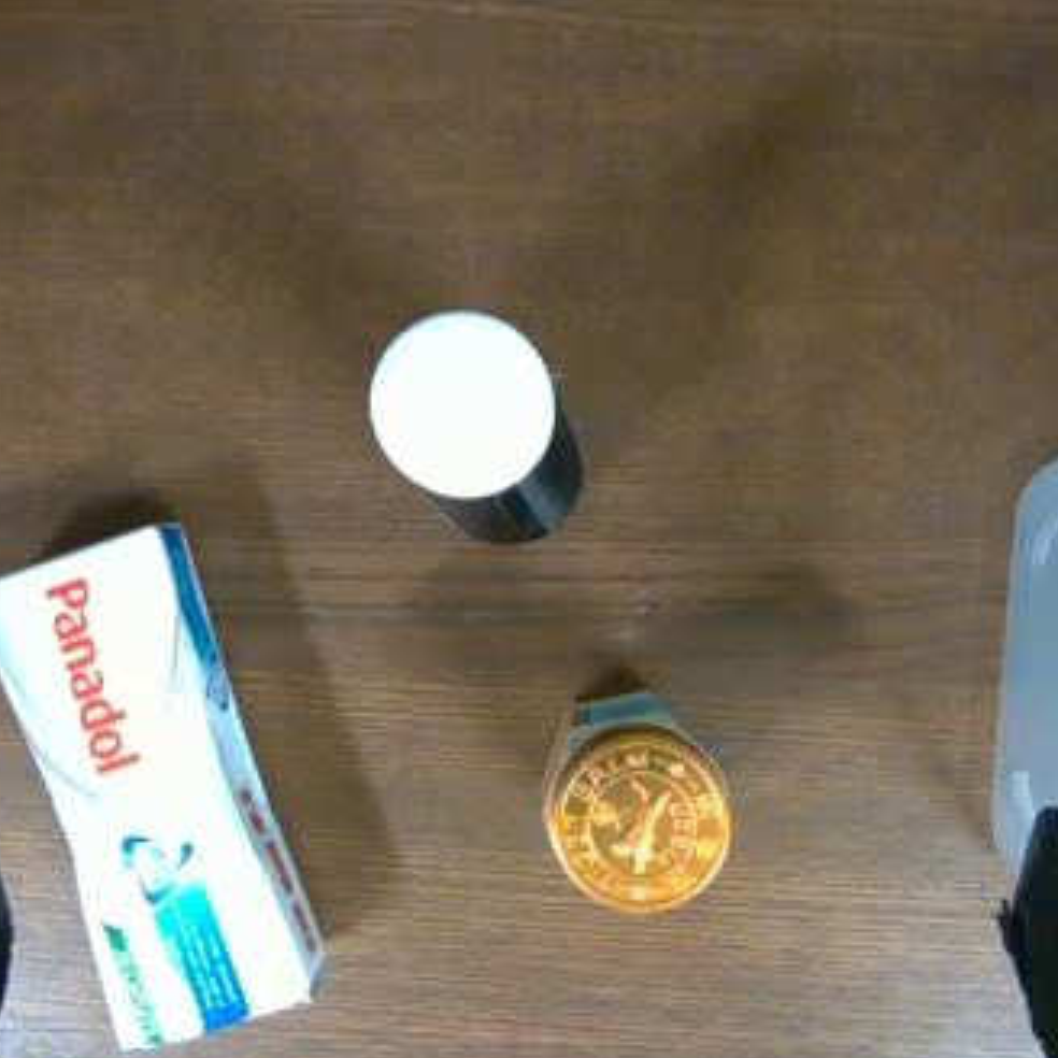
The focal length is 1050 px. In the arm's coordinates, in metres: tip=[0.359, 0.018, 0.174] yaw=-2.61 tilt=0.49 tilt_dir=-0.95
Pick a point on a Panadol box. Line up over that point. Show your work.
Panadol box: at (146, 775)
Where the gripper would land: (545, 652)
Error right in the picture ≈ -0.094 m
Error up in the picture ≈ -0.027 m
Picture right, in the arm's axes = (cos(yaw), sin(yaw)) = (cos(-2.61), sin(-2.61)) = (-0.862, -0.507)
Picture up, in the arm's axes = (-sin(yaw), cos(yaw)) = (0.507, -0.862)
Move = error right * picture right + error up * picture up = -0.094 * (-0.862, -0.507) + (-0.027) * (0.507, -0.862) = (0.067, 0.071) m
Target = tip + move = (0.359, 0.018) + (0.067, 0.071) = (0.426, 0.089) m
Distance to move = sqrt(0.067^2 + 0.071^2) = 0.098 m
Already lined up (within 0.02 m)? 0.098 >= 0.02, so no
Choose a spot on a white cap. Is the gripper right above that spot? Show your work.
White cap: at (466, 420)
Where the gripper would land: (545, 652)
Error right in the picture ≈ -0.011 m
Error up in the picture ≈ 0.050 m
Picture right, in the arm's axes = (cos(yaw), sin(yaw)) = (cos(-2.61), sin(-2.61)) = (-0.862, -0.507)
Picture up, in the arm's axes = (-sin(yaw), cos(yaw)) = (0.507, -0.862)
Move = error right * picture right + error up * picture up = -0.011 * (-0.862, -0.507) + 0.050 * (0.507, -0.862) = (0.035, -0.038) m
Target = tip + move = (0.359, 0.018) + (0.035, -0.038) = (0.394, -0.020) m
Distance to move = sqrt(0.035^2 + (-0.038)^2) = 0.052 m
Lined up (within 0.02 m)? 0.052 >= 0.02, so no
